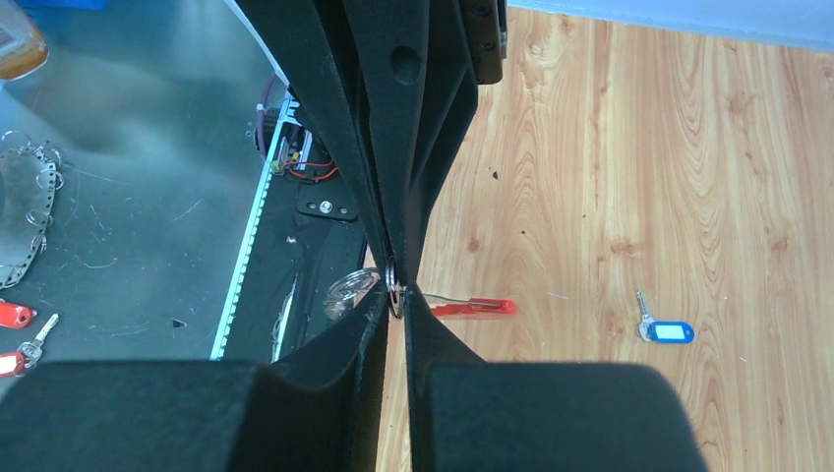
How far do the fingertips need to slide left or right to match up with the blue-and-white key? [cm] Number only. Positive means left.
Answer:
-26.5
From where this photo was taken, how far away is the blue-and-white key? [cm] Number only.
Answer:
43.9
